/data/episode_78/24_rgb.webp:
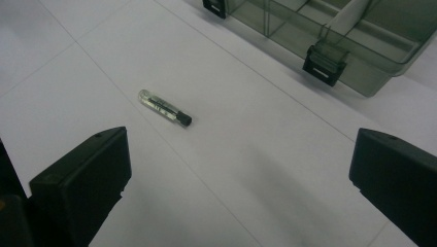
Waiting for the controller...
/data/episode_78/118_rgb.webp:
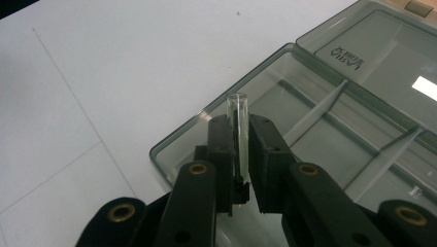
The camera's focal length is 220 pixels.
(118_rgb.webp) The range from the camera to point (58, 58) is 9.5 in.
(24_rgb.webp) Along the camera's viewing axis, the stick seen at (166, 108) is 7.0 in out.
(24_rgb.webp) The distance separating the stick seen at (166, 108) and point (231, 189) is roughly 3.2 in.
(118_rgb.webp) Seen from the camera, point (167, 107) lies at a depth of 7.9 in.
